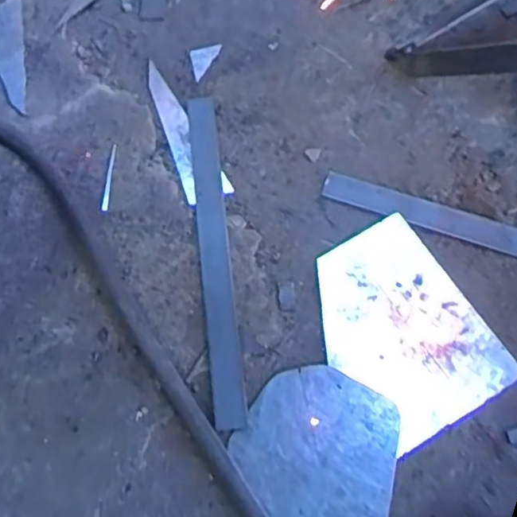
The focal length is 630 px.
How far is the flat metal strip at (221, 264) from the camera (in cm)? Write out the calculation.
Edges: (200, 99), (232, 432)
Actual size ≈ 26.9 cm
Size in the image = √((232 - 200)² + (432 - 99)²) = 335 px
Distance from the camera = focal length × actual size / size in the image = 630 × 26.9 / 335 = 50.6 cm
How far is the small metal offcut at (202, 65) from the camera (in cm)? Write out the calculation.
Edges: (188, 55), (222, 47)
Actual size ≈ 3.2 cm
Size in the image = √((222 - 188)² + (55 - 47)²) = 35 px
Distance from the camera = focal length × actual size / size in the image = 630 × 3.2 / 35 = 57.6 cm
